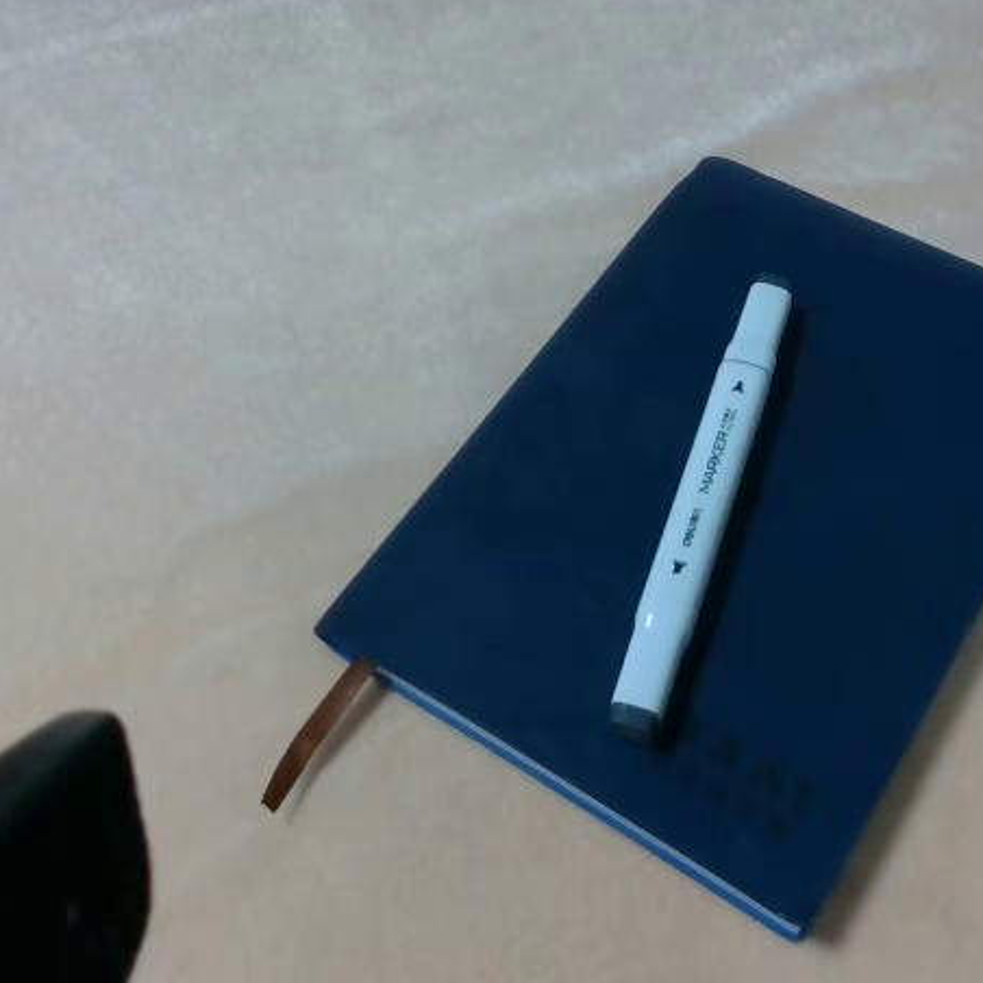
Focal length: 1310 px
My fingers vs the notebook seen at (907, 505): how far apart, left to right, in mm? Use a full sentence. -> The lateral offset of the notebook seen at (907, 505) from the gripper fingertips is 75mm to the right.
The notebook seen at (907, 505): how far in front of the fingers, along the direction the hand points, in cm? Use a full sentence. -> Along the tool axis, the notebook seen at (907, 505) sits beyond the tool tip by 23.9cm.
